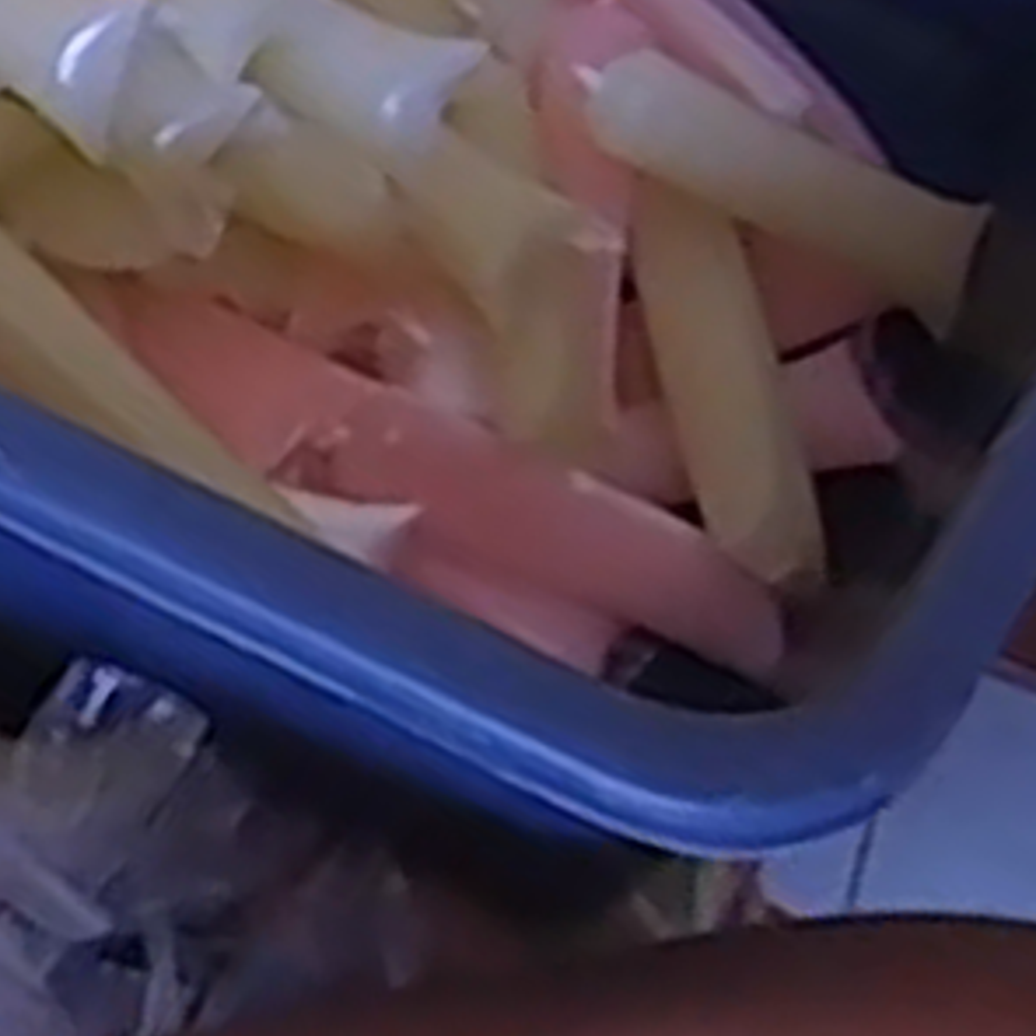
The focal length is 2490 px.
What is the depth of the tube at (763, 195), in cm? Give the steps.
Endpoints: (586, 88), (967, 276)
Real span ≈ 9.8 cm
Span in the image = √((967 − 586)² + (276 − 88)²) = 425 px
Depth = focal length × real span / span in the image = 2490 × 9.8 / 425 = 57.4 cm
